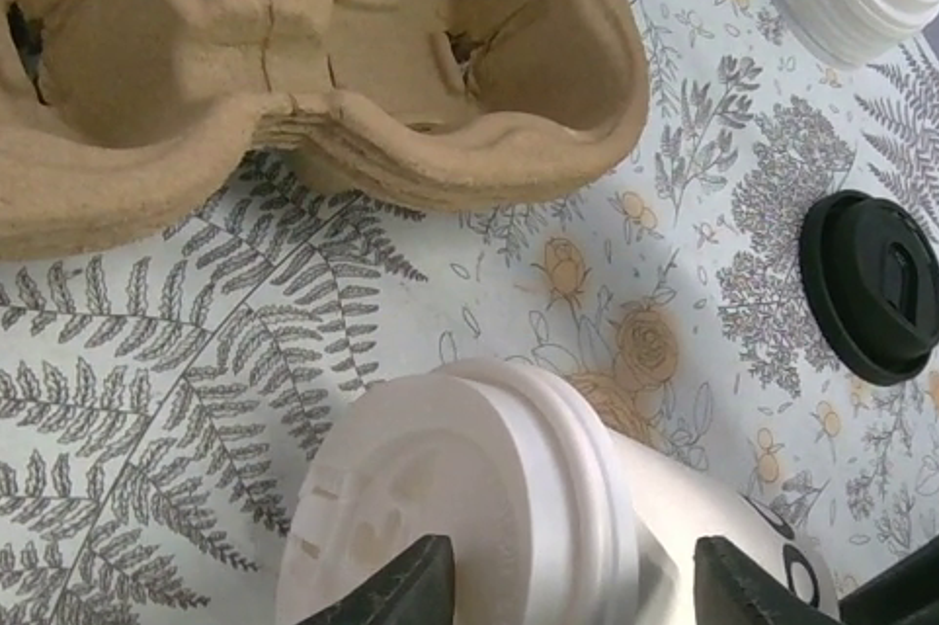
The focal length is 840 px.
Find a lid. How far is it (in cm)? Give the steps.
Position in the image: (869, 266)
Endpoints: (843, 191), (906, 380)
Apparent span = sqrt((906 - 843)^2 + (380 - 191)^2) = 199 px
Real span ≈ 8.9 cm
Distance = focal length * real span / apparent span = 840 * 8.9 / 199 = 37.6 cm
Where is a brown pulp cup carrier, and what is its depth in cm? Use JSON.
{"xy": [18, 104], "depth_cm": 16.5}
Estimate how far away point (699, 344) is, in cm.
30.3
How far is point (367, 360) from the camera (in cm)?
22.1
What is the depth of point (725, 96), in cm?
34.7
